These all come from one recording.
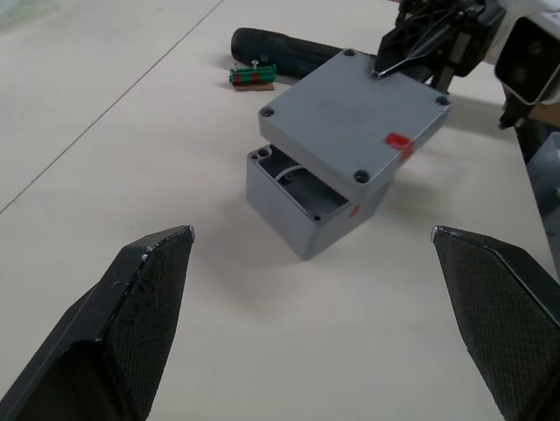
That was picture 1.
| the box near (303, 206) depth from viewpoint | 20.8 centimetres |
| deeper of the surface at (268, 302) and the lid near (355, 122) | the surface at (268, 302) |
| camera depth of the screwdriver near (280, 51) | 34.9 centimetres |
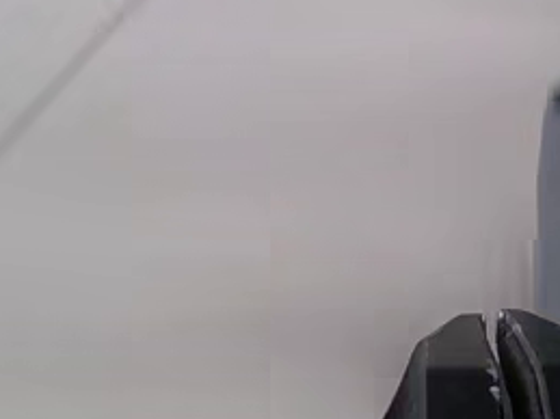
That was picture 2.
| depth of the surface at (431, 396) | 7.0 centimetres |
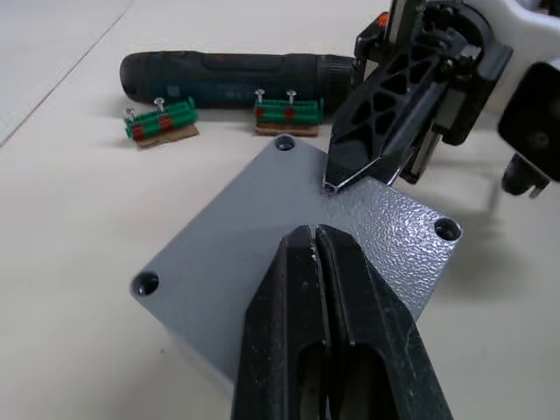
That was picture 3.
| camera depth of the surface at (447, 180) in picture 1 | 30.0 centimetres |
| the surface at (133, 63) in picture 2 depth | 25.4 centimetres |
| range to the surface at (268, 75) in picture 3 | 23.4 centimetres |
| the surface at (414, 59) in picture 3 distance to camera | 13.6 centimetres |
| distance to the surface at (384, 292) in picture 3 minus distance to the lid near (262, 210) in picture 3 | -4.4 centimetres |
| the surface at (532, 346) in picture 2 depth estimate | 7.6 centimetres |
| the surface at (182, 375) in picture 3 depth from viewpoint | 13.4 centimetres |
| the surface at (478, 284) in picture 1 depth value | 7.8 centimetres |
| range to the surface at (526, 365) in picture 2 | 7.5 centimetres |
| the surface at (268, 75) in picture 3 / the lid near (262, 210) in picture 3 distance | 15.3 centimetres |
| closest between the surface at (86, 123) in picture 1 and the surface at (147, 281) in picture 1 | the surface at (147, 281) in picture 1 |
